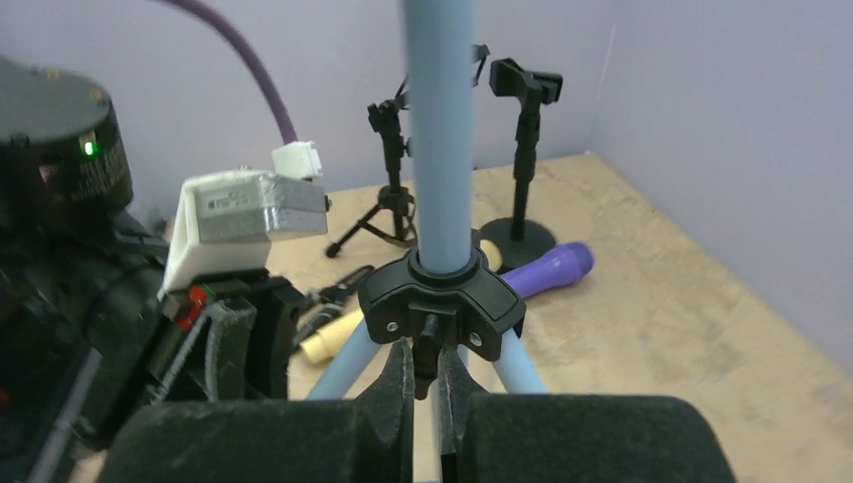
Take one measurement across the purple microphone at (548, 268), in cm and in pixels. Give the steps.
Physical size: about 3.7 cm
Endpoints: (542, 256), (558, 286)
Size in the image = sqrt((558 - 542)^2 + (286 - 256)^2) = 34 px
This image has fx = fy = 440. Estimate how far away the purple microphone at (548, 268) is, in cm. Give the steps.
Distance from the camera = focal length * physical size / size in the image = 440 * 3.7 / 34 = 47.9 cm
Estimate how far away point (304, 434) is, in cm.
3.4
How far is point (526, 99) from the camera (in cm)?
42.5
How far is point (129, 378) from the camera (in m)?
0.187
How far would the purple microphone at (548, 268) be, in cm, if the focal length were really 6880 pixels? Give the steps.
Distance from the camera = focal length * physical size / size in the image = 6880 * 3.7 / 34 = 748.7 cm
